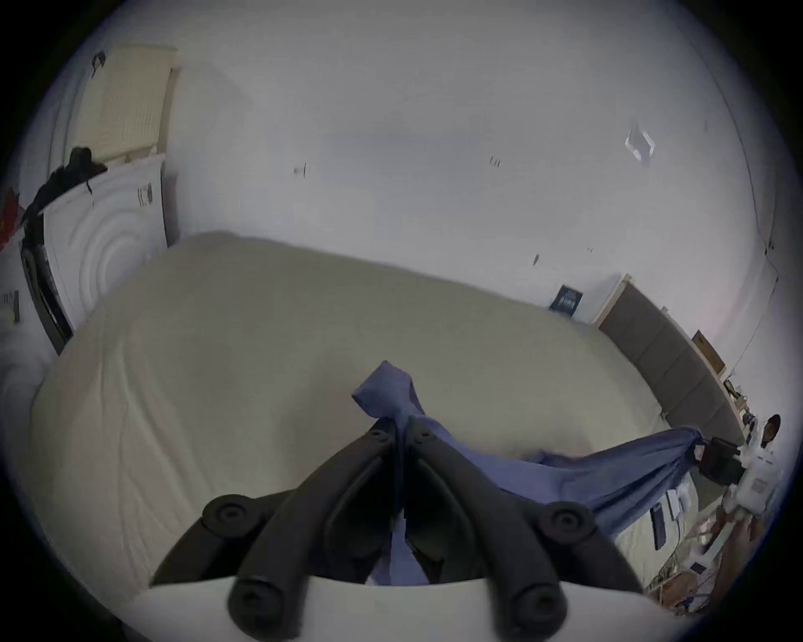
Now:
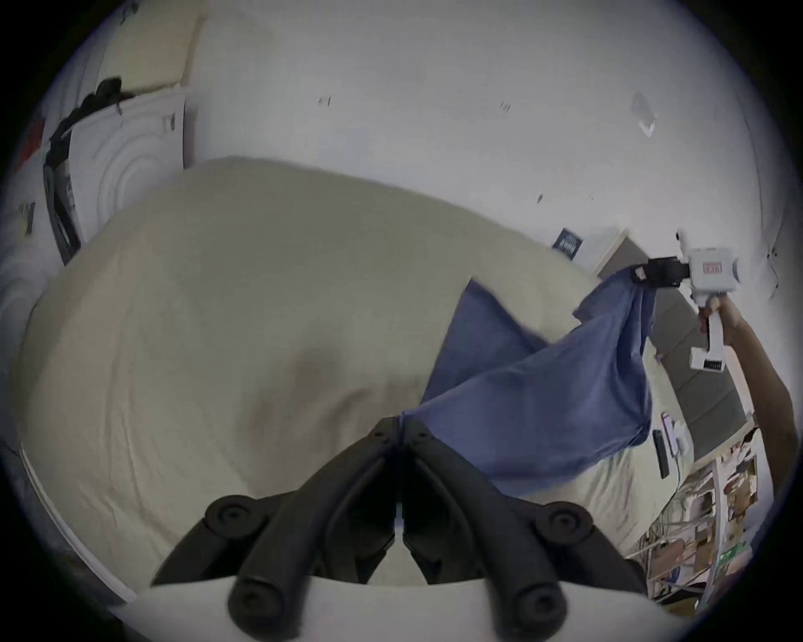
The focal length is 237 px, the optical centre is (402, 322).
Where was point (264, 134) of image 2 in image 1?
[244, 208]
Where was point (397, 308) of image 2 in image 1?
hidden
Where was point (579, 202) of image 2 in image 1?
[578, 257]
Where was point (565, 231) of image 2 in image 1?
[564, 288]
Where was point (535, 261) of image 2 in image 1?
[531, 336]
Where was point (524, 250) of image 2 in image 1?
[519, 324]
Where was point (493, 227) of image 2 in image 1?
[487, 298]
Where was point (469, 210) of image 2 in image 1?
[461, 280]
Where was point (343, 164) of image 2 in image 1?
[326, 241]
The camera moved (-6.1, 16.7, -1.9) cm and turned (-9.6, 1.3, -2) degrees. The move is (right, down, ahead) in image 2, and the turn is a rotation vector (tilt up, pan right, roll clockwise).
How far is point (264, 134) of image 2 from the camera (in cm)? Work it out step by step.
Same point in image 1: (244, 208)
Lens distortion: too large to triangulate
Depth by eye ≈ 64.0 cm
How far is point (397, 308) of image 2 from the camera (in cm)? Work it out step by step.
Same point in image 1: hidden, so can't triangulate
Depth by eye ≈ 36.9 cm
